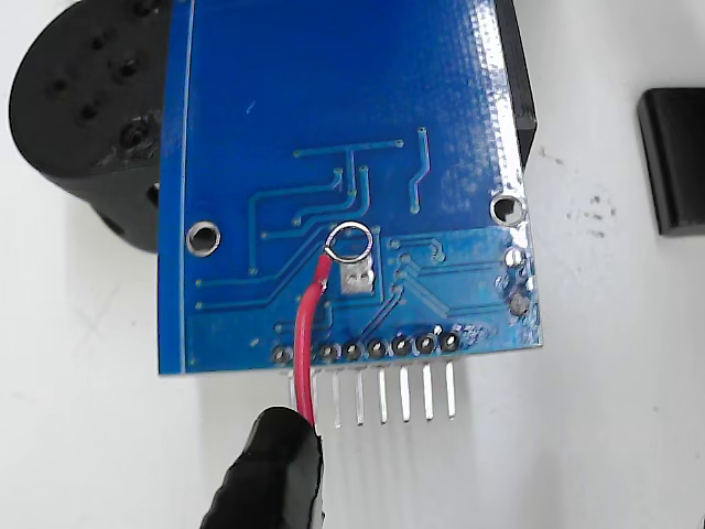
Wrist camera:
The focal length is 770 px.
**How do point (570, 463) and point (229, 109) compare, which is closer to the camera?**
point (229, 109)

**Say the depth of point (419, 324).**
approximately 16.2 cm

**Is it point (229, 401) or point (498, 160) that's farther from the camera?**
point (229, 401)

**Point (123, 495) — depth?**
approximately 23.7 cm

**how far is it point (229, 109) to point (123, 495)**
approximately 14.0 cm

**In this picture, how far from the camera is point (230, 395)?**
approximately 24.3 cm

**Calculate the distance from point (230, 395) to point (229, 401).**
approximately 0.2 cm

